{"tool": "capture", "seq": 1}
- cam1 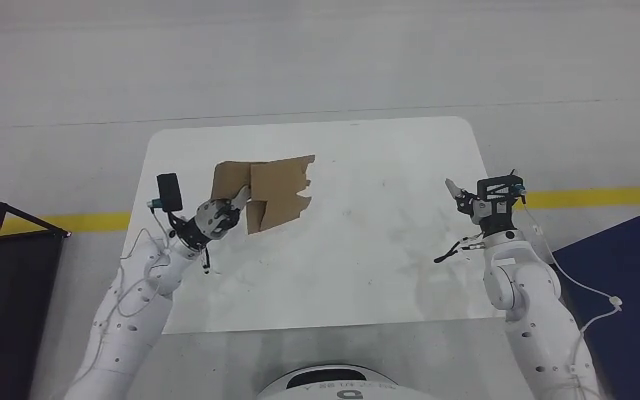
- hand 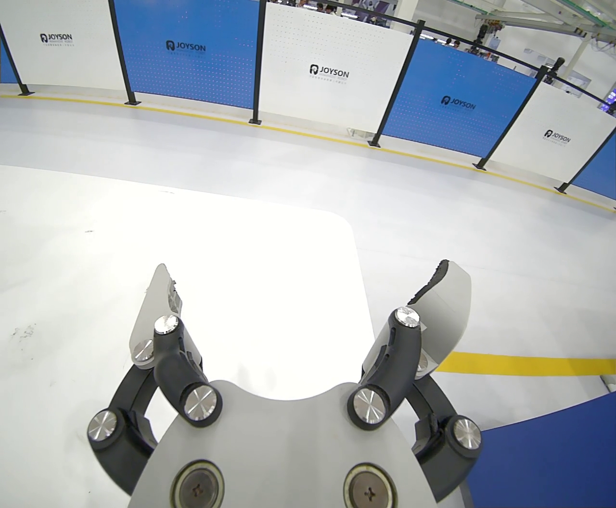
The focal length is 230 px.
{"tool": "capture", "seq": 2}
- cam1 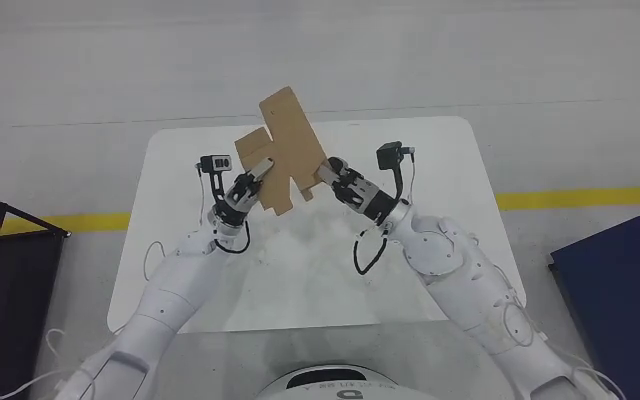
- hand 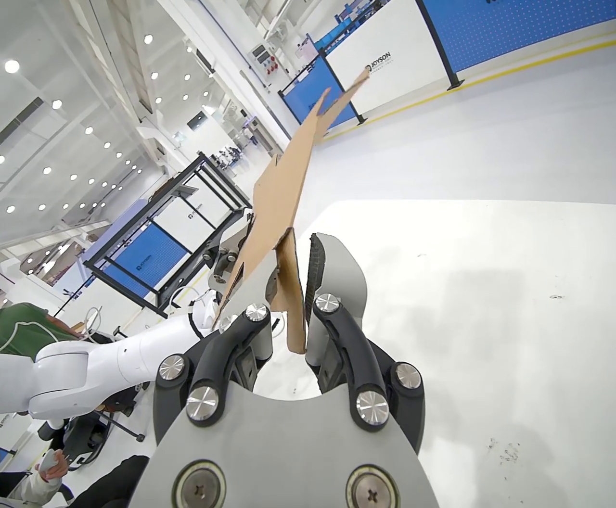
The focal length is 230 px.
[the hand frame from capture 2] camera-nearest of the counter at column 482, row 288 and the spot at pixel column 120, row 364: the counter at column 482, row 288
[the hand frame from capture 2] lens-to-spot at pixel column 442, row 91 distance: 2.30 metres
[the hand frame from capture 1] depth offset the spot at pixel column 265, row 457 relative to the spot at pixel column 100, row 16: -1.71 metres
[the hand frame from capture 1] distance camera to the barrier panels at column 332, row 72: 2.10 metres
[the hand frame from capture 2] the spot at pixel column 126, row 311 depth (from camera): 3.52 metres
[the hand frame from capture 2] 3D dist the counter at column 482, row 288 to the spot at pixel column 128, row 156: 6.31 metres
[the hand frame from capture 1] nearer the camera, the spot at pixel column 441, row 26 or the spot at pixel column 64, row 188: the spot at pixel column 64, row 188
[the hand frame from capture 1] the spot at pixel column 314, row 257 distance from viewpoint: 0.37 metres
